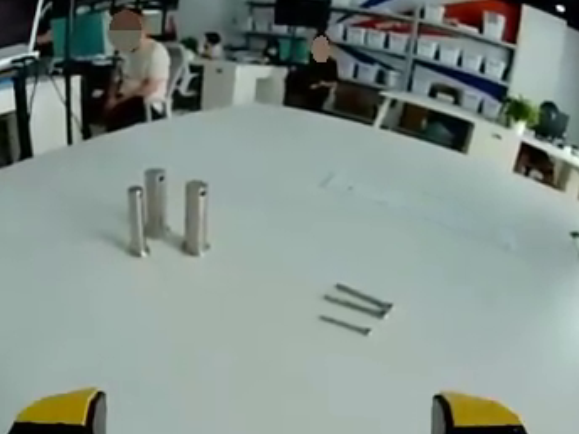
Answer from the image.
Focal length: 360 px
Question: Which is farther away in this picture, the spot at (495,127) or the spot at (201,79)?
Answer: the spot at (201,79)

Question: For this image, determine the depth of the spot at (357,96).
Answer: 5.1 m

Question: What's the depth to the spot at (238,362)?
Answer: 0.2 m

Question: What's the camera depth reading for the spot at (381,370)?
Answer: 0.2 m

